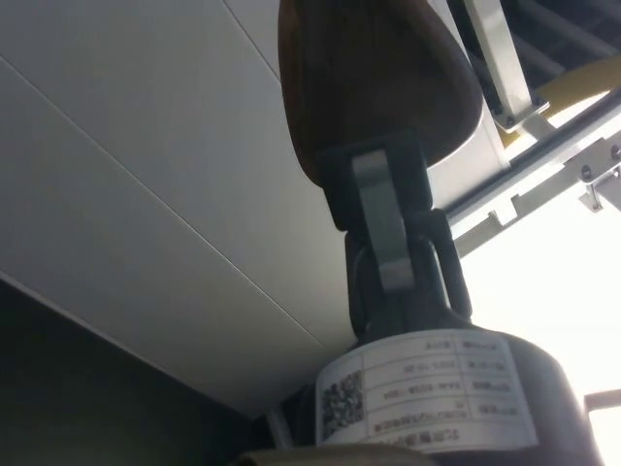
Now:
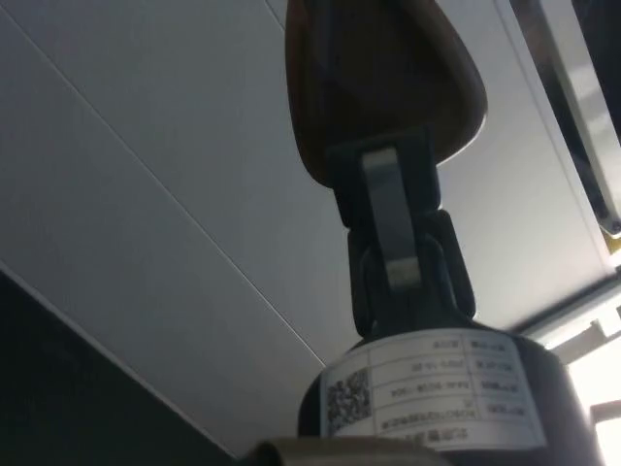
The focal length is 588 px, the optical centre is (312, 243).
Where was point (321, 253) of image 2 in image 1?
[235, 168]
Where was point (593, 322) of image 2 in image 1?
[490, 213]
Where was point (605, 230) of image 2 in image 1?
[500, 125]
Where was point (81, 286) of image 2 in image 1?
out of view
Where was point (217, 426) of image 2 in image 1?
[146, 344]
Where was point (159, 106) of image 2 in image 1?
[45, 19]
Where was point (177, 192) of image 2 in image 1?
[76, 113]
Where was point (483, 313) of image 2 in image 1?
hidden
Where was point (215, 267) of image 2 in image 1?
[127, 189]
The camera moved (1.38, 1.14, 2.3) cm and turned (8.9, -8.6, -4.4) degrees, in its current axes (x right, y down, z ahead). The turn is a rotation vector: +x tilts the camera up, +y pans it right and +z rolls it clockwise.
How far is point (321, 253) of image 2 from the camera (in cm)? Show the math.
Match in image 1: (235, 168)
Lens distortion: small
With the camera's turn undone = (235, 168) rotated by (-8.9, 8.6, 4.4) degrees = (326, 258)
Parallax in x = 326 - 321 = 5 px, too small to triangulate
Estimated depth ≈ 145.2 cm
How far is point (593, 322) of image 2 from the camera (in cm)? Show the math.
Match in image 1: (490, 213)
Lens distortion: small
With the camera's turn undone = (490, 213) rotated by (-8.9, 8.6, 4.4) degrees = (592, 324)
Parallax in y = 324 - 322 = 2 px, too small to triangulate
Estimated depth ≈ 180.9 cm
